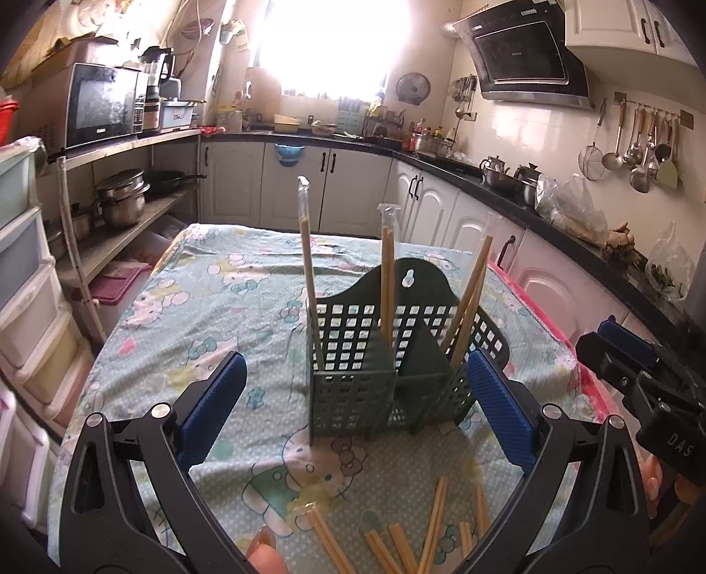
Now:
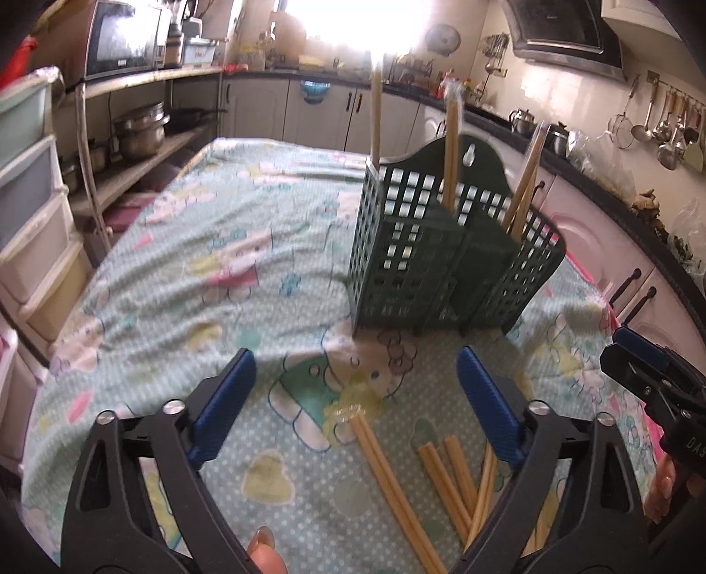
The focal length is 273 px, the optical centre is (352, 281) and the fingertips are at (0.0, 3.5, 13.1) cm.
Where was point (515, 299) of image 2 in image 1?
[461, 400]
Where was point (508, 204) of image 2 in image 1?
[455, 311]
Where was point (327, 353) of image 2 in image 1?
[286, 464]
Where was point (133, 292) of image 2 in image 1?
[124, 399]
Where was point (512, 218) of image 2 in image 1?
[459, 323]
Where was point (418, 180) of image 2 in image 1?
[358, 312]
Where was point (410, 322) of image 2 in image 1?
[360, 430]
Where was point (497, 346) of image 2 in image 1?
[447, 440]
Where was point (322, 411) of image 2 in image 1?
[285, 507]
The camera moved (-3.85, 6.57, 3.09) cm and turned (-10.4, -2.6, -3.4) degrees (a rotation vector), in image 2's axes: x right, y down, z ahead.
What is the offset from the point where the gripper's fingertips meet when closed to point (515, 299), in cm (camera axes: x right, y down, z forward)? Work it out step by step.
Match in image 1: (461, 400)
Lens distortion: too large to triangulate
Estimated depth ≈ 22.6 cm
Right of the camera ≈ 15.5 cm
Down from the camera ≈ 1.7 cm
From the fingertips = (right, down, depth) - fingertips = (15.5, 1.7, 22.6) - (0.0, 3.5, 13.1) = (15.5, -1.8, 9.5) cm
Would the fingertips close on that exact spot? no
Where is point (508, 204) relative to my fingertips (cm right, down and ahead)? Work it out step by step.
Match in image 1: (455, 311)
Lens distortion: too large to triangulate
Estimated depth ≈ 23.1 cm
Right of the camera ≈ 15.6 cm
Down from the camera ≈ -7.7 cm
From the fingertips = (right, down, depth) - fingertips = (15.6, -7.7, 23.1) - (0.0, 3.5, 13.1) = (15.6, -11.2, 10.0) cm
Would the fingertips close on that exact spot? no
